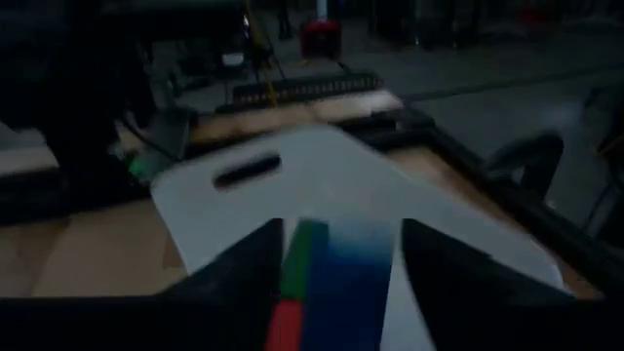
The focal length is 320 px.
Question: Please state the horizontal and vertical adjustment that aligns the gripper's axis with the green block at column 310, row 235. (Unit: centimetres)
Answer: 1.4 left / 7.0 down

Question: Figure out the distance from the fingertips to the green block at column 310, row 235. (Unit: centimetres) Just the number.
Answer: 13.3

